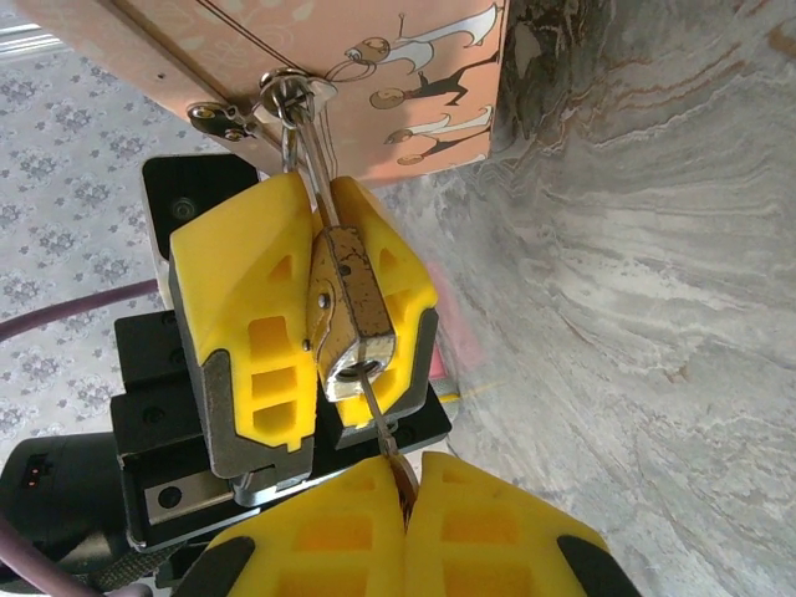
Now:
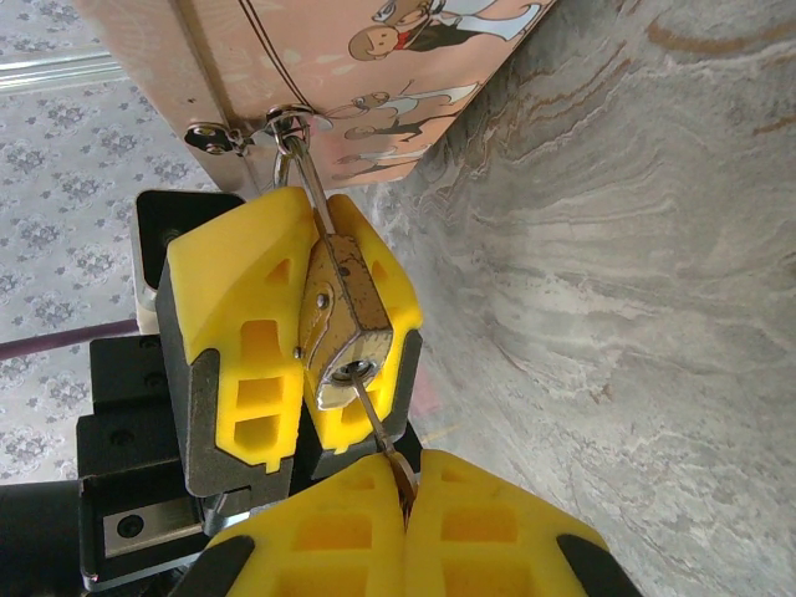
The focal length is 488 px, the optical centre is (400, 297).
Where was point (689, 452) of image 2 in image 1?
[770, 436]
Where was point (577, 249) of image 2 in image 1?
[662, 238]
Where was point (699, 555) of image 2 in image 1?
[771, 526]
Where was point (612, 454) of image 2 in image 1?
[684, 429]
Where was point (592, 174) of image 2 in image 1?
[687, 169]
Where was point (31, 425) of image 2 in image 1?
[98, 374]
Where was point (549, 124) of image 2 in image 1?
[640, 114]
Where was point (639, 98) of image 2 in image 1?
[751, 102]
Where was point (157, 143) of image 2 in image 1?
hidden
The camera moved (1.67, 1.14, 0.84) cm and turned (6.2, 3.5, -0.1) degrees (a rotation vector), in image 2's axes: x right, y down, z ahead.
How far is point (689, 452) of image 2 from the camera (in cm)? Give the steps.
Same point in image 1: (770, 436)
Lens distortion: small
Corrected for the turn = (770, 436) rotated by (-6.2, -3.5, 0.1) degrees = (737, 488)
Parallax in x = 737 - 689 = 48 px
Pixels from centre = 737 - 400 = 337 px
Depth = (focal length * move right - pixels from centre * move ahead) / parallax = (488 * 1.67 - 337 * 0.84) / 48 = (814.96 - 283.08) / 48 = 531.88 / 48 = 11.1 cm
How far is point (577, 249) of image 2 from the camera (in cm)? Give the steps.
Same point in image 1: (662, 238)
Lens distortion: small
Corrected for the turn = (662, 238) rotated by (-6.2, -3.5, 0.1) degrees = (623, 292)
Parallax in x = 623 - 577 = 46 px
Pixels from centre = 623 - 400 = 223 px
Depth = (focal length * move right - pixels from centre * move ahead) / parallax = (488 * 1.67 - 223 * 0.84) / 46 = (814.96 - 187.32) / 46 = 627.64 / 46 = 13.6 cm
